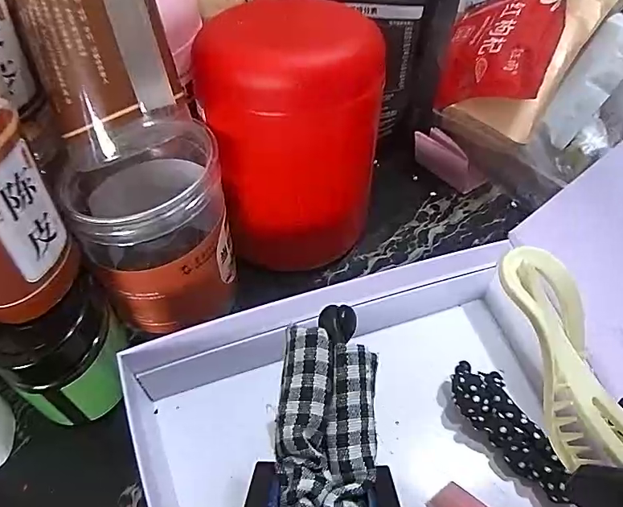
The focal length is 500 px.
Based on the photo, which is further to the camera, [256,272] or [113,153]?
[256,272]

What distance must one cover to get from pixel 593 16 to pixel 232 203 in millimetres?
300

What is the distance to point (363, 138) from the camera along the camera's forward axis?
26.0cm

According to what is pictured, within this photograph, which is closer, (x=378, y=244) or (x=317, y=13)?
(x=317, y=13)

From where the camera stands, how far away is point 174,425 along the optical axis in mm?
250

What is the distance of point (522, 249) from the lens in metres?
0.11

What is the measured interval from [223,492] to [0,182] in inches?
7.14

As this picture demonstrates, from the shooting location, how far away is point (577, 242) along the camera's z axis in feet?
0.78

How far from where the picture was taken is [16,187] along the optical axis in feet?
0.55

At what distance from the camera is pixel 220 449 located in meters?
0.24

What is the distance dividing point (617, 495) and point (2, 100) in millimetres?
238

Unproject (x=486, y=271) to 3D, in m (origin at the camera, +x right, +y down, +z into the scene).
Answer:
(0.104, 0.008, 0.282)

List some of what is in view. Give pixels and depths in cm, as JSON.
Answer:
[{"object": "black-and-white checked fabric hair clip", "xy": [323, 449], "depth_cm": 10.6}, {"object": "open white box", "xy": [174, 368], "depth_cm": 24.3}]

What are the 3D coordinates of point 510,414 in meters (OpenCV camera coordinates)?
(0.106, 0.081, 0.235)

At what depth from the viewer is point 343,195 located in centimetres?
28.2

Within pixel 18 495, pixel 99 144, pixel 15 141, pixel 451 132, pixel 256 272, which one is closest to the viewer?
pixel 15 141

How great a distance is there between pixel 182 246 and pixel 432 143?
0.21 m

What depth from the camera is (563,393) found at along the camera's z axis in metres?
0.11
